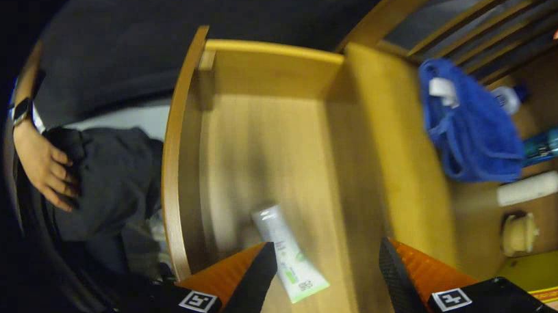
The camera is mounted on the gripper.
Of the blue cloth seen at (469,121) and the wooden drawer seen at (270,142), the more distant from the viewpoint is the wooden drawer.
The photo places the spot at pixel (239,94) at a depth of 32cm.
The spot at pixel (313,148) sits 32cm from the camera.
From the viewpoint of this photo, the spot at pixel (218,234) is 25cm away.
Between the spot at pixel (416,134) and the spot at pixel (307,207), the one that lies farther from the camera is the spot at pixel (307,207).
